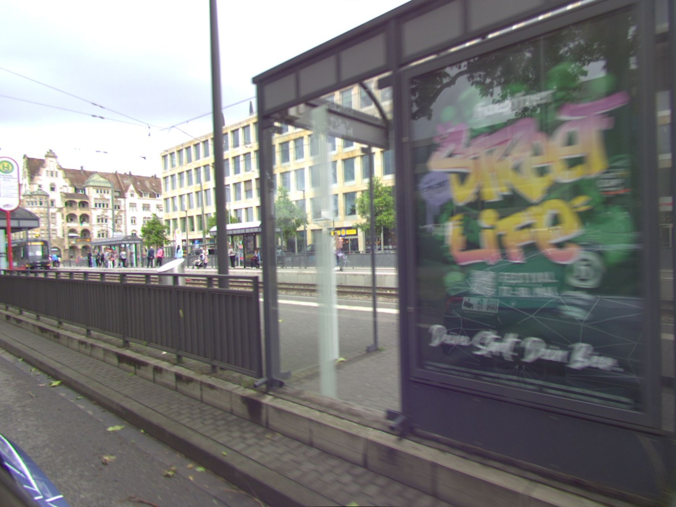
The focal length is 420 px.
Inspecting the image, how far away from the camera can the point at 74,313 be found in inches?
273

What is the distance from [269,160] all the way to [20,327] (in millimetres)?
8055

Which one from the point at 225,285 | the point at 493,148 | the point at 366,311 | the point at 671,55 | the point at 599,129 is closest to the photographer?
the point at 671,55

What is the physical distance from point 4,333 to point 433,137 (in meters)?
9.42

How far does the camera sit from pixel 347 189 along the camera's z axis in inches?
1843

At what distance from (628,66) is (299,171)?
5164 cm

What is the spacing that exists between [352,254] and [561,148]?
20.8m

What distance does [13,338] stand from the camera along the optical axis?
25.4 ft

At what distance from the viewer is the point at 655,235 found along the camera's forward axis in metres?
1.73

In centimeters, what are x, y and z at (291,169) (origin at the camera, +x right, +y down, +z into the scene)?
(-581, -1016, 5290)

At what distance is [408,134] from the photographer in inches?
99.9

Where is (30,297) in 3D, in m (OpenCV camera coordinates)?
(-6.17, 0.86, 8.71)

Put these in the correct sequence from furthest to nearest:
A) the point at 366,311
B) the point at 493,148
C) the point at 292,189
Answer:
the point at 292,189 → the point at 366,311 → the point at 493,148

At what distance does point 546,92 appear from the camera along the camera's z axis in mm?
1982

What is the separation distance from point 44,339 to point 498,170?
811 cm

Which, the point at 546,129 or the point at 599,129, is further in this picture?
the point at 546,129

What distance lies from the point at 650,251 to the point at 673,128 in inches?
19.4

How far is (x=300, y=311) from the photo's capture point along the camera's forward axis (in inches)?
301

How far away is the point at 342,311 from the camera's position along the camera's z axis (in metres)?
7.21

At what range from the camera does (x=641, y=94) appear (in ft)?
5.68

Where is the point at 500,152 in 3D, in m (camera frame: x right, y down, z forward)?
(0.86, -0.52, 2.20)

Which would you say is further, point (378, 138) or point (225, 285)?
point (225, 285)
